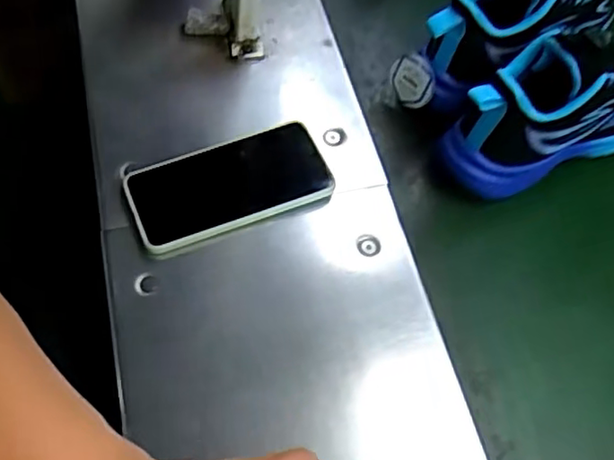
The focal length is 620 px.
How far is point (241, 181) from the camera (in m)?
0.495
